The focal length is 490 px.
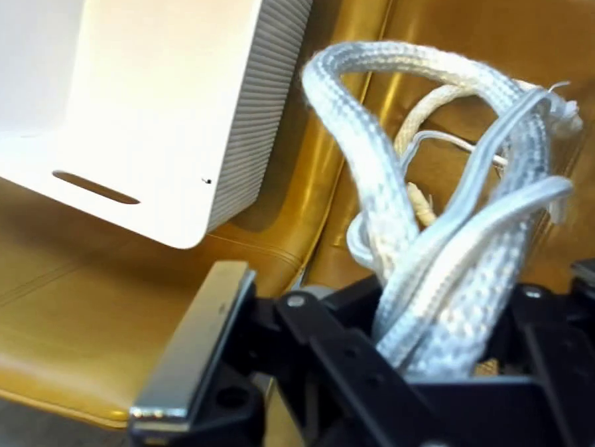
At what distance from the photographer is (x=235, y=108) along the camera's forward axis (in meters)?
0.39

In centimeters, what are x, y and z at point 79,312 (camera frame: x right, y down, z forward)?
(-19.0, 7.8, 43.6)

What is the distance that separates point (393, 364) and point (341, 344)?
15 mm

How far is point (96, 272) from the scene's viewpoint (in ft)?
1.66

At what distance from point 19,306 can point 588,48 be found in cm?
57.1

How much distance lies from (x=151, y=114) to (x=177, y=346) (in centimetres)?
52.8

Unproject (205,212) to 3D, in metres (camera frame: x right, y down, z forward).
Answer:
(-0.077, -0.010, 0.418)

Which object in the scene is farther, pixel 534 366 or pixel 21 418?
pixel 21 418

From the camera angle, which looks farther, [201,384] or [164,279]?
[164,279]

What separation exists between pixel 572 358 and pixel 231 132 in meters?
0.35

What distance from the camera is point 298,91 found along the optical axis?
530mm

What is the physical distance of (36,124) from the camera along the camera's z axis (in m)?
0.58

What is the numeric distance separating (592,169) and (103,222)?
545mm

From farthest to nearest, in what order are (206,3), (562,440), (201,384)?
(206,3)
(201,384)
(562,440)

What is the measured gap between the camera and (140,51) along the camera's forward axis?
574 millimetres

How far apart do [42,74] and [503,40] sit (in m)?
0.50

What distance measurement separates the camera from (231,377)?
0.10 metres

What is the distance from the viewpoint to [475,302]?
0.392ft

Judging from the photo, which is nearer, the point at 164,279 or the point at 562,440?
the point at 562,440

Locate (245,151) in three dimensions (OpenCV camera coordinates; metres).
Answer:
(-0.048, -0.067, 0.455)

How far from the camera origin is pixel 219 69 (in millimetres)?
548

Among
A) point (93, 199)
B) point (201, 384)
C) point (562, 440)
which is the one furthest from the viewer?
point (93, 199)

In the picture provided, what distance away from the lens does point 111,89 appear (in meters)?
0.60
